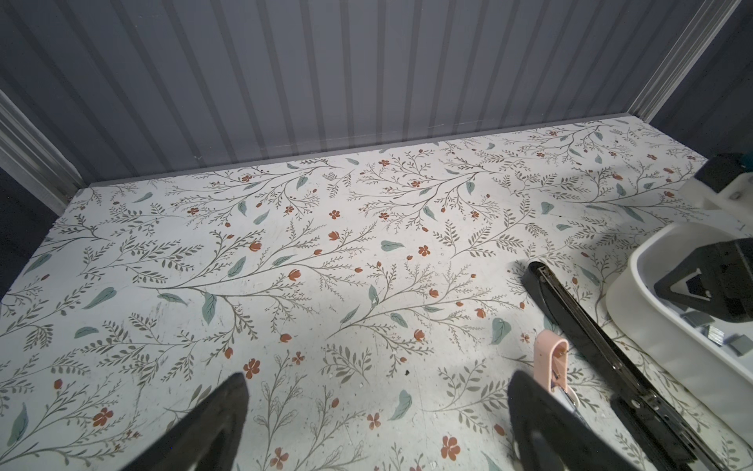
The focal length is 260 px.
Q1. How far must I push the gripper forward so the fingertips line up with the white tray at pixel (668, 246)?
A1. approx. 8 inches

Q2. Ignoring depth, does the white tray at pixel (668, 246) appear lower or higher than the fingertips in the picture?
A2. higher

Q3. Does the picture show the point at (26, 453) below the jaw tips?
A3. yes

